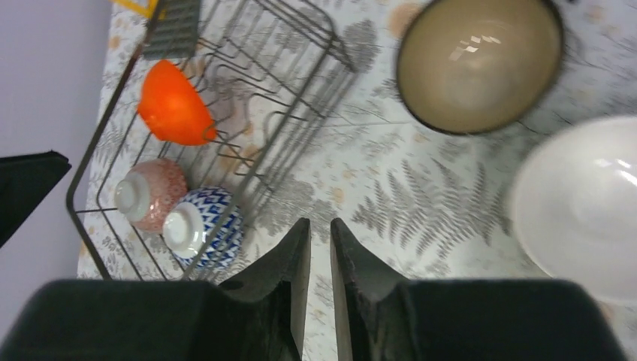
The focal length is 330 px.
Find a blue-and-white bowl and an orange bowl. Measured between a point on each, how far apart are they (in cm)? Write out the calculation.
Blue-and-white bowl: at (193, 217), depth ≈ 39.0 cm
Orange bowl: at (171, 108), depth ≈ 36.6 cm
Gap across the image ≈ 12.7 cm
Depth gap = 39.0 − 36.6 = 2.4 cm
Straight-line distance = √(gap across the image² + depth gap²) = √(12.7² + 2.4²) = 12.9 cm
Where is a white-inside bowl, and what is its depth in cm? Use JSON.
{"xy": [574, 192], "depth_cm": 26.4}
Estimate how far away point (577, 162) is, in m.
0.25
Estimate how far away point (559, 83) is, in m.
0.28
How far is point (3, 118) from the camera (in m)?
0.56
